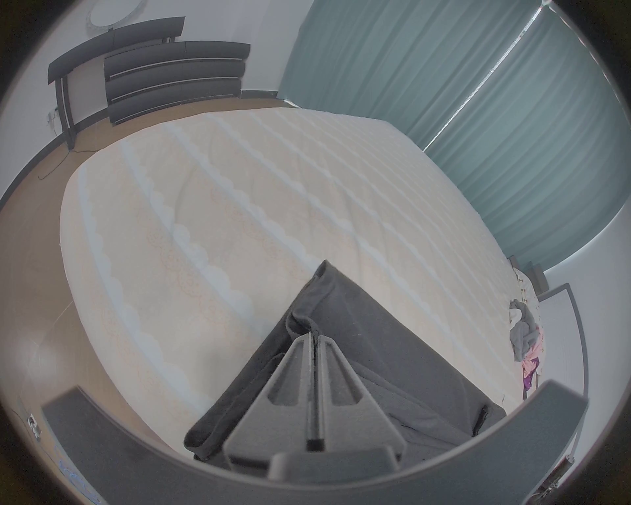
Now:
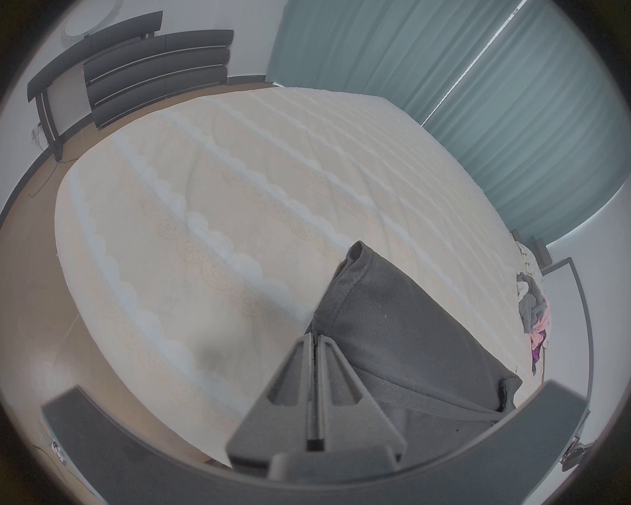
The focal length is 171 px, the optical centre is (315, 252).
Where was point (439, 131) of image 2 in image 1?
[441, 155]
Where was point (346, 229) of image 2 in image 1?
[318, 251]
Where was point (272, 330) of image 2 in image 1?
[231, 337]
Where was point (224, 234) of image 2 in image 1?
[202, 247]
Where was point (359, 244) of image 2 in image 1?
[324, 262]
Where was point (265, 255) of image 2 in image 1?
[235, 270]
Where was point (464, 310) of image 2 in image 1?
[442, 338]
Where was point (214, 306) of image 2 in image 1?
[184, 310]
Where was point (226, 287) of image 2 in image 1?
[197, 294]
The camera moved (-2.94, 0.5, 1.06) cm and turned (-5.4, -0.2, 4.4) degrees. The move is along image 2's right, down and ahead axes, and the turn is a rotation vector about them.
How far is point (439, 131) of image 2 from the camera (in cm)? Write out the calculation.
Same point in image 1: (441, 155)
Lens distortion: too large to triangulate
Depth by eye ≈ 93.5 cm
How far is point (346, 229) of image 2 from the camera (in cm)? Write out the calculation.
Same point in image 1: (318, 251)
Lens distortion: small
Corrected for the turn = (318, 251) rotated by (5.4, 0.2, -4.4) degrees = (318, 235)
Shift in x = 318 − 346 = -28 px
Pixels from centre = 318 − 315 = 3 px
Depth = (focal length × move right − pixels from centre × move ahead) ÷ shift = (171 × (-2.94) − 3 × 1.06) ÷ (-28) = (-502.74 − 3.18) ÷ (-28) = -505.92 ÷ (-28) = 18.1 cm
